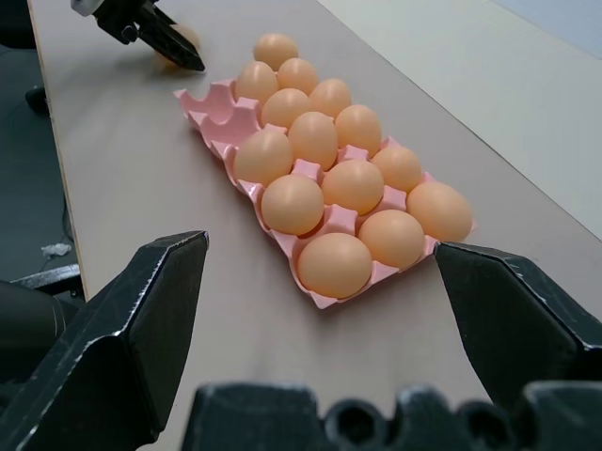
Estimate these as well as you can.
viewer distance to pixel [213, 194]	28.6 cm
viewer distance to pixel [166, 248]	7.5 cm
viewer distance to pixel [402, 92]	41.8 cm
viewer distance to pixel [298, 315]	22.7 cm
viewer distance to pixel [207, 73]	39.8 cm
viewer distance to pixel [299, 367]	20.4 cm
